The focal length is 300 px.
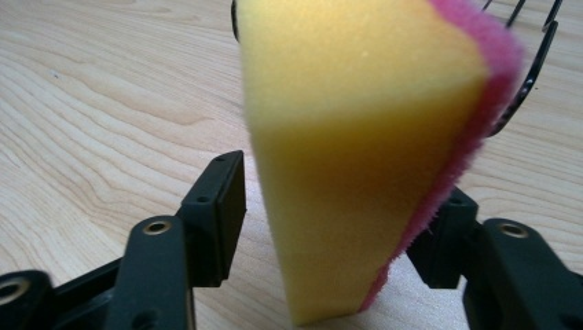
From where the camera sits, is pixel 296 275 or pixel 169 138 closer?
pixel 296 275

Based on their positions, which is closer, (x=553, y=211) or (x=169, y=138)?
(x=553, y=211)

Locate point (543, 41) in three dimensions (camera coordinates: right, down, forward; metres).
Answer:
(0.179, -0.087, 0.211)

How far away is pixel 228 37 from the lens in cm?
24.5

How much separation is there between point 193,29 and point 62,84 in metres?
0.109

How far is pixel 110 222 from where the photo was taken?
5.77 inches

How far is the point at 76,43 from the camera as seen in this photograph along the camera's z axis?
0.258 meters

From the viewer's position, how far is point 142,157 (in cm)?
17.1

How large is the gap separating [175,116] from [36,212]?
0.290 ft

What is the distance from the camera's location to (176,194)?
154 mm

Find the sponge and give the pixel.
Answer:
(358, 138)

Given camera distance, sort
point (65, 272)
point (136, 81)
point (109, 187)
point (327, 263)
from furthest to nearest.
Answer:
point (136, 81)
point (109, 187)
point (65, 272)
point (327, 263)

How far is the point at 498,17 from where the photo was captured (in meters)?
0.239

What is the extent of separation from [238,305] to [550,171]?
0.163 metres

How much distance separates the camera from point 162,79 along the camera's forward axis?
0.710 feet

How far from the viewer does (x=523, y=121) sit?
0.556ft

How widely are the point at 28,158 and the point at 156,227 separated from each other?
0.166m

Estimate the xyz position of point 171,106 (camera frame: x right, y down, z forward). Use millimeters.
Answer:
(-79, -38, 197)
